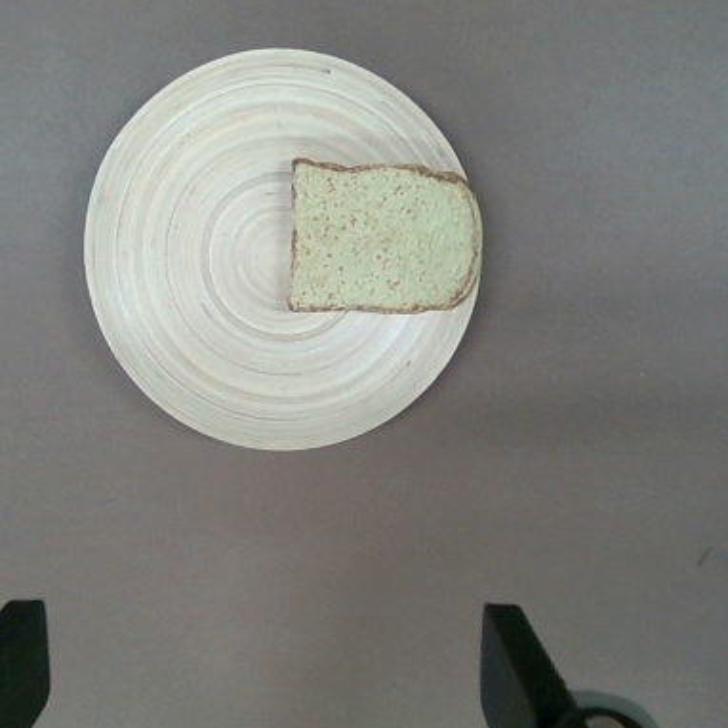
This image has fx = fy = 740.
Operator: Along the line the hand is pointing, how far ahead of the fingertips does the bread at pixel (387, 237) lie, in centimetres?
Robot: Estimated 39.9 centimetres.
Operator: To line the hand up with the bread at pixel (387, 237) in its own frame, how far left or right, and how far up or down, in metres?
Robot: The gripper should go 0.067 metres to the right and 0.125 metres up.
